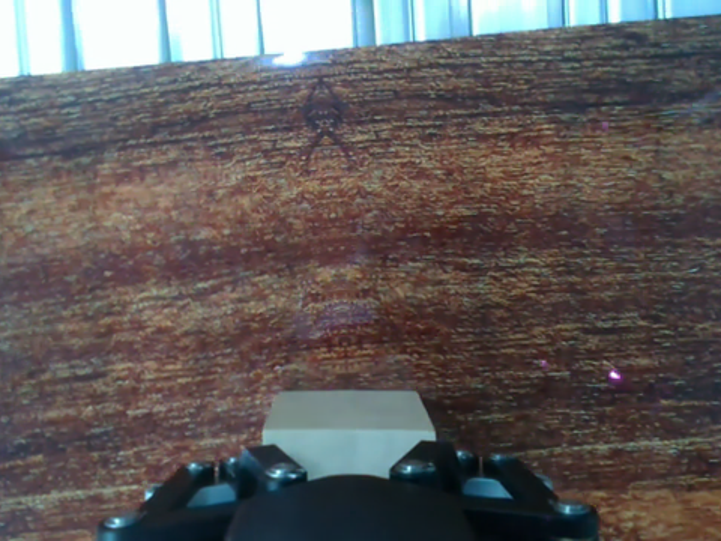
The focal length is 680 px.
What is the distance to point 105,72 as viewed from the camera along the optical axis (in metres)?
0.277

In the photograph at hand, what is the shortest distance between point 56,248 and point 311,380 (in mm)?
119

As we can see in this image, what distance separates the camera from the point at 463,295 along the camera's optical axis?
11.20 inches

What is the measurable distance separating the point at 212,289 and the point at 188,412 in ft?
0.174

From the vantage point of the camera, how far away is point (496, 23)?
0.279m

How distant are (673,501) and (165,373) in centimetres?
22.1

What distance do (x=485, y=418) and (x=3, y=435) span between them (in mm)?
203

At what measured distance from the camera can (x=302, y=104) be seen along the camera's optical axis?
27.9 centimetres

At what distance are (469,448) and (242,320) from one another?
0.360 ft

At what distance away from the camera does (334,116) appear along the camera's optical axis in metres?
0.279

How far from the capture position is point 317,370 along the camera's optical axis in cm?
28.7

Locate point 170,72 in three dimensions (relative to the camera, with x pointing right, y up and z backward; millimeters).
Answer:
(-78, 81, -277)

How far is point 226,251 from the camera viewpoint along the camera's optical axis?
0.927 ft

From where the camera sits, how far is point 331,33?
279 millimetres

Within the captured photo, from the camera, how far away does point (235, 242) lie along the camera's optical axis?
0.927ft

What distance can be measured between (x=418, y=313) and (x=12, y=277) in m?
0.169

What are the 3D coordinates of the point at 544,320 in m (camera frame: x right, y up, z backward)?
(0.077, -0.021, -0.286)

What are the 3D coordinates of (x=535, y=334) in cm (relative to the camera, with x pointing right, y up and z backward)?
(7.4, -2.7, -28.6)
